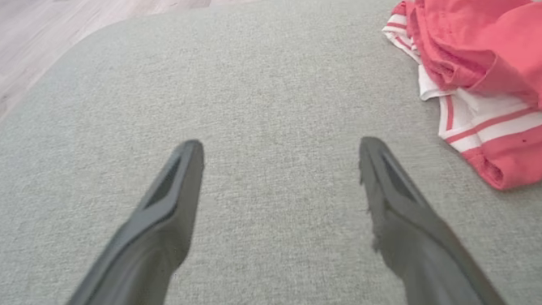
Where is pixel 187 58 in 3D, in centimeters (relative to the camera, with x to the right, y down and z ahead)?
(-7.7, -8.8, 36.5)

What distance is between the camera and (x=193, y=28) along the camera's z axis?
0.426 meters

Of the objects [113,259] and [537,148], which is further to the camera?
[537,148]

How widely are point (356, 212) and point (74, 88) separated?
285 millimetres

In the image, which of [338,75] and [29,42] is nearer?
[338,75]

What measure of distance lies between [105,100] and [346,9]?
0.254 m

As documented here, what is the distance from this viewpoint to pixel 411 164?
0.767ft

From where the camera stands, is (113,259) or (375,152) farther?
(375,152)

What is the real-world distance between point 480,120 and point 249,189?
0.461 feet

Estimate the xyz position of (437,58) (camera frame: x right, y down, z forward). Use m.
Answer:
(0.109, -0.061, 0.249)

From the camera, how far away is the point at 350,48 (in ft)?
1.093

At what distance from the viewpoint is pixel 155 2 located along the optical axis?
158.4cm

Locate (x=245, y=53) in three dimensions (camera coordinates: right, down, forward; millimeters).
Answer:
(-22, -90, 354)

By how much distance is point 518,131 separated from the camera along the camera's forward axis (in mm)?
217

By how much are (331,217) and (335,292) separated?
4.0 centimetres

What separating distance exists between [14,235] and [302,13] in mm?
325

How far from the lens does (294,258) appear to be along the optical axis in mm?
204

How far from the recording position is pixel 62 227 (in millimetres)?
238

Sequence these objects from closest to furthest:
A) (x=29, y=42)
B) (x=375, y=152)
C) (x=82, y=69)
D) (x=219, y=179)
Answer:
(x=375, y=152), (x=219, y=179), (x=82, y=69), (x=29, y=42)

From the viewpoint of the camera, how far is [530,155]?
21.1cm

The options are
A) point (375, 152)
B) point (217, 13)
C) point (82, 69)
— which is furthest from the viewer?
point (217, 13)

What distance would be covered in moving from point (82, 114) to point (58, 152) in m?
0.044

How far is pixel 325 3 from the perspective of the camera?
0.433 metres
